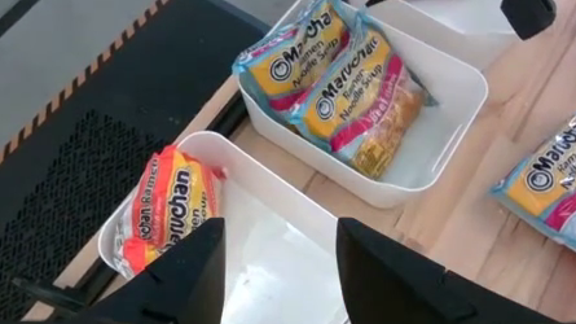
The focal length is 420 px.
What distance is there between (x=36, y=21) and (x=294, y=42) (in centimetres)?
159.1

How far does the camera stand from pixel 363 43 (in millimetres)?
413

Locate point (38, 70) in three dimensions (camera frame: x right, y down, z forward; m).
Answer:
(-0.927, -0.340, 1.460)

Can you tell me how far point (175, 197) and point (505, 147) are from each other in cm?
34.3

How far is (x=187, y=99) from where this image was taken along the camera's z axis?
1.399m

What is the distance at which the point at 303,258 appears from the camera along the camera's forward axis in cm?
39.7

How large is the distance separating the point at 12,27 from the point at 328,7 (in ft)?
5.367

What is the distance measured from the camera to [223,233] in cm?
9.6

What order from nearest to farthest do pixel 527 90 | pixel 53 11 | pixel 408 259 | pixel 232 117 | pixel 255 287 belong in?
pixel 408 259 < pixel 255 287 < pixel 232 117 < pixel 527 90 < pixel 53 11

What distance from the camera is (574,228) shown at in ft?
1.272

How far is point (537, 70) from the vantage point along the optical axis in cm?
49.9

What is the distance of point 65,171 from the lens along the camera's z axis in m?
0.714

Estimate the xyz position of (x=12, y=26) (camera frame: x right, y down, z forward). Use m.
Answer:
(-1.083, -0.533, 1.531)

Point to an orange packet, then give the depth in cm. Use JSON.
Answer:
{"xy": [168, 208], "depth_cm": 32.2}

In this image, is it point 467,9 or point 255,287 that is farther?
point 467,9

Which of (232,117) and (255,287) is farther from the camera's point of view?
(232,117)

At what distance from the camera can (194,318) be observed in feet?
0.223

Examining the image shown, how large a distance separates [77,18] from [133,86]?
43.4 cm
